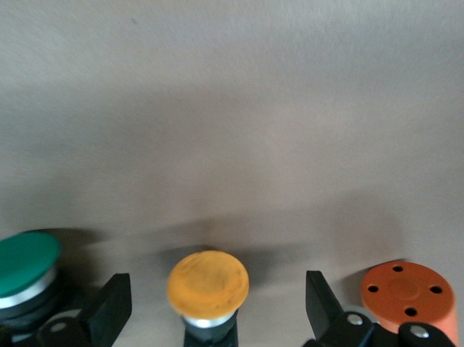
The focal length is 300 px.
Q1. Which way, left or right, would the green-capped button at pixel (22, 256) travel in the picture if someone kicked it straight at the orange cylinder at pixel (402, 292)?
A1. right

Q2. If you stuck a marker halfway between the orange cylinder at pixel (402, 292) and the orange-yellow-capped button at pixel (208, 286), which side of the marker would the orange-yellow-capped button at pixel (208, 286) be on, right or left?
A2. left

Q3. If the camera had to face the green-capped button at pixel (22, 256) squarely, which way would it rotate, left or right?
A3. left

